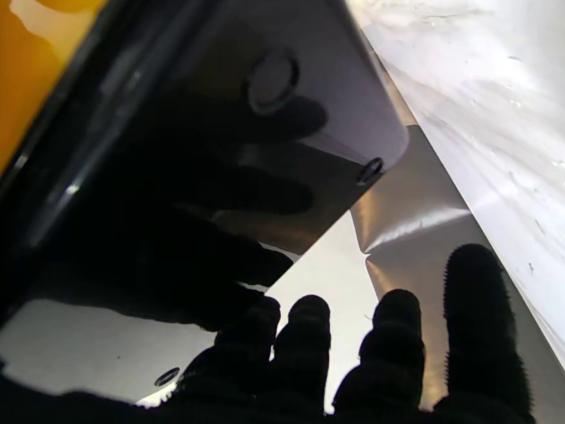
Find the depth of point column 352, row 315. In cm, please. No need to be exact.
56 cm.
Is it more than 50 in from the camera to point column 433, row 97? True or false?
False.
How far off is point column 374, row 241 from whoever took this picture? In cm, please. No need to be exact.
Point column 374, row 241 sits about 60 cm away.
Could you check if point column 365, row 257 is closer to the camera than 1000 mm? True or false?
True.
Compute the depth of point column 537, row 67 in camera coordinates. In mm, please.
Its depth is about 213 mm.
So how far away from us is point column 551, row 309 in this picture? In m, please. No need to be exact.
Depth: 0.38 m.
